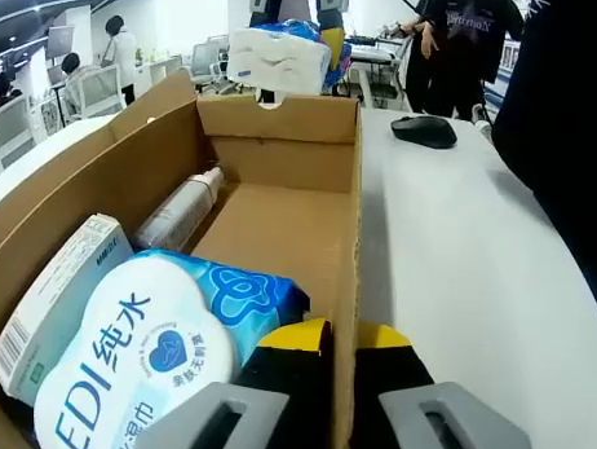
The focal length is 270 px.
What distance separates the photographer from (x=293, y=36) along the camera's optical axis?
193 mm

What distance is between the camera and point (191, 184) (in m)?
0.216

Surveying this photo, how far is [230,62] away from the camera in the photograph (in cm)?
22.1

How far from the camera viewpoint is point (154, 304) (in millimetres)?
90

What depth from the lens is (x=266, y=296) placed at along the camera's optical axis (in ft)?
0.353

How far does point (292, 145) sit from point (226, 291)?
15.9 centimetres

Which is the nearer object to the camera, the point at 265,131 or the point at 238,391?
the point at 238,391

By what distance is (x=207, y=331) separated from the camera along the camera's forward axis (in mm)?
83

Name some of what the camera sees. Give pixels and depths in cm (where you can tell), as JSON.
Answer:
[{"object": "bottle", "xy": [181, 210], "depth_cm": 19.1}, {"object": "white carton", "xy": [62, 300]}]

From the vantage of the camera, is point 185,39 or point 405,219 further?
point 185,39

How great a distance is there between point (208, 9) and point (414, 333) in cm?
484.3

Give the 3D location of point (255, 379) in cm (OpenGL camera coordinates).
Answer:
(-1.3, -4.3, -6.6)

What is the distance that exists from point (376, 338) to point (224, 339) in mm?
51

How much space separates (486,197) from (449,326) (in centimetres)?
17.3

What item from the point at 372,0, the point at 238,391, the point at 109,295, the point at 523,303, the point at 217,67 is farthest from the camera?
the point at 217,67

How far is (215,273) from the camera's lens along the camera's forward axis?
0.115 meters

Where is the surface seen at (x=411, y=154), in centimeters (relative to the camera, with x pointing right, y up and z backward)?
(14.3, 8.7, -31.6)

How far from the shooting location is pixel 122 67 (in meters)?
2.123
